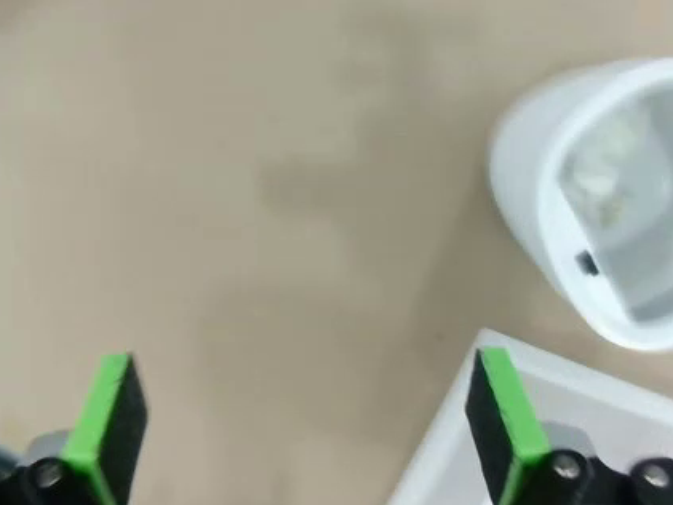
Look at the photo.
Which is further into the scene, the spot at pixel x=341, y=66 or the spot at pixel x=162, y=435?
Probably the spot at pixel x=162, y=435.
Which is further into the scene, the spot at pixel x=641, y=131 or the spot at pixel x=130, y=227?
Probably the spot at pixel x=130, y=227.
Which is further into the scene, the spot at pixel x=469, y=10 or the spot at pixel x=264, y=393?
Probably the spot at pixel x=264, y=393.
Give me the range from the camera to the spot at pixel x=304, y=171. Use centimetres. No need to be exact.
Estimated at 39 cm.
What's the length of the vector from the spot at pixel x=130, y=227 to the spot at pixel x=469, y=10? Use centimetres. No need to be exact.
About 28 cm, straight-line.
